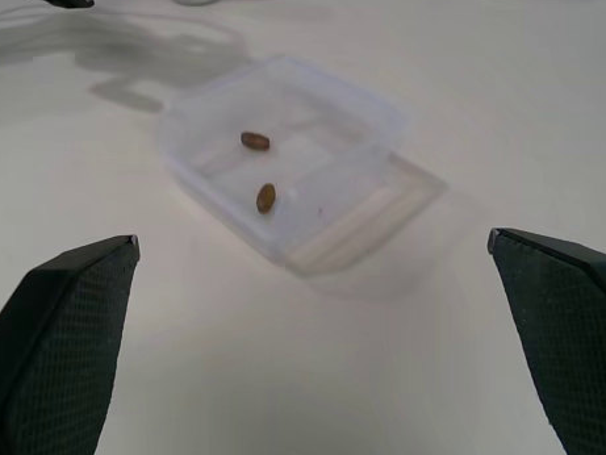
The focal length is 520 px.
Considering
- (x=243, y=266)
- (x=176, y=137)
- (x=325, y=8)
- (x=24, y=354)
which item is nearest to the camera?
(x=24, y=354)

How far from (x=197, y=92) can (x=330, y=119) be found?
0.097 meters

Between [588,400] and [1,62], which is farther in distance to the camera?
[1,62]

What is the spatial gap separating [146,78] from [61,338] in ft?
1.139

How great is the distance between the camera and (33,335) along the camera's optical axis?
0.203ft

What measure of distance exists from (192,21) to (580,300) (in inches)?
17.49

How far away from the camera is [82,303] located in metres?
0.073

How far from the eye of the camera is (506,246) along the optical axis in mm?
100

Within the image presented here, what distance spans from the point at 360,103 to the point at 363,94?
0.042ft

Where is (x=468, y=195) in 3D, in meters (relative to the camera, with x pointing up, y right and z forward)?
(0.019, 0.096, 0.308)

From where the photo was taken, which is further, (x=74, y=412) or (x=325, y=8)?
(x=325, y=8)

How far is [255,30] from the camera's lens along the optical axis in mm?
445

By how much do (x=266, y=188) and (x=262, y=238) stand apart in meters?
0.030

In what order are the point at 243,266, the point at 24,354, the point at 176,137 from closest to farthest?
the point at 24,354 < the point at 243,266 < the point at 176,137

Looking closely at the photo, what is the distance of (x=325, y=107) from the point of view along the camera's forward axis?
35.8cm

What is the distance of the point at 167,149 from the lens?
316 millimetres

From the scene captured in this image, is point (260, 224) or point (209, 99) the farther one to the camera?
point (209, 99)

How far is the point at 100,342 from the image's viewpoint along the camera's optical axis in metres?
0.080

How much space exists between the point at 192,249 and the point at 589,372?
0.212 meters

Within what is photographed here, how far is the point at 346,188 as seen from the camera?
30.3cm

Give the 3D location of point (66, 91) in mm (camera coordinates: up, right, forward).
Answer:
(98, -171, 360)

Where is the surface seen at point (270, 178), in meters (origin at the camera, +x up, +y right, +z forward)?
(0.029, -0.020, 0.303)

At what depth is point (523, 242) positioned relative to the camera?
0.309 feet
